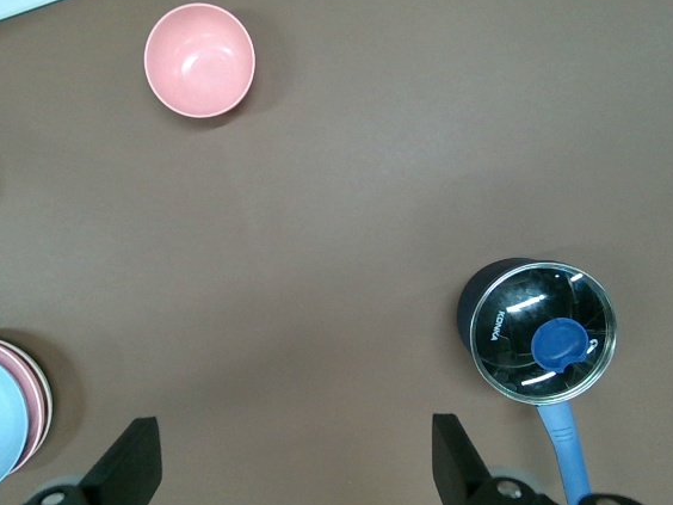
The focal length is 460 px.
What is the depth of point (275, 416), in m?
0.654
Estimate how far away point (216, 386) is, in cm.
65.4
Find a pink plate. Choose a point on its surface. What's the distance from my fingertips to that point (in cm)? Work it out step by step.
Where the fingertips would meet: at (297, 424), depth ≈ 16.4 cm
Pink plate: at (198, 51), depth ≈ 60.2 cm
Forward = object depth - fingertip depth = 60.2 - 16.4 = 43.8 cm
Right of the fingertips ≈ -15.8 cm
Down from the fingertips ≈ -32.8 cm
Straight-line distance = √(forward² + right² + down²) = √(43.8² + (-15.8)² + (-32.8)²) = 57.0 cm
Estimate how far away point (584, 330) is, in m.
0.484
